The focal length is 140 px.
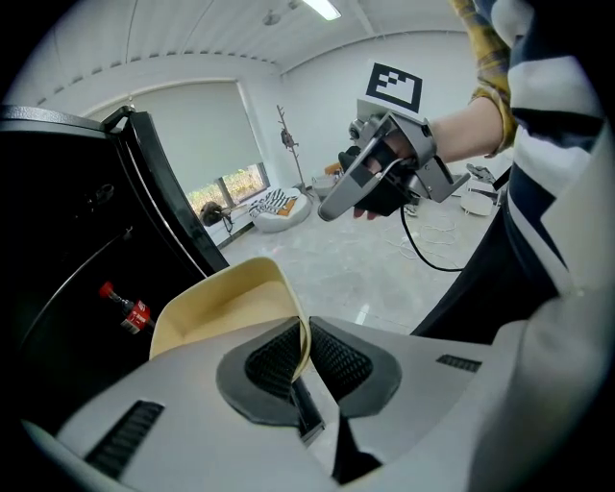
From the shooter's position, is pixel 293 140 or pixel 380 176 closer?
pixel 380 176

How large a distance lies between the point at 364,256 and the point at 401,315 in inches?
23.13

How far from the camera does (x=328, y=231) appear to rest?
1.681 m

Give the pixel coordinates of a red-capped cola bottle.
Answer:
[126,306]

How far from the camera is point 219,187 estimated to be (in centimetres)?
198.6

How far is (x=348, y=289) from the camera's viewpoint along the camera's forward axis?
98.2cm

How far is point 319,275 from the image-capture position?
1164mm

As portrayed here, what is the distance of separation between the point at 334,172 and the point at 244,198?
1.696m

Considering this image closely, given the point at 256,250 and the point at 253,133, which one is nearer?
the point at 256,250

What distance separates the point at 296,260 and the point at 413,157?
4.276 ft

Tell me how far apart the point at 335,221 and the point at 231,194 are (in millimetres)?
1767

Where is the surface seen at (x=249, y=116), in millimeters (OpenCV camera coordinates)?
(-1024, -2308, 1952)

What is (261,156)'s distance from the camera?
2.390 meters

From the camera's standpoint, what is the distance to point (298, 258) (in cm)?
140.7

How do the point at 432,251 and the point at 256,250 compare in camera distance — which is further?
the point at 256,250

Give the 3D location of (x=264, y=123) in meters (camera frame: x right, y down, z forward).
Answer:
(-0.749, -2.182, 2.050)

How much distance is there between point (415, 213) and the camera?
150.2 centimetres

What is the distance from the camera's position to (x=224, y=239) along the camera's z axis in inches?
77.39
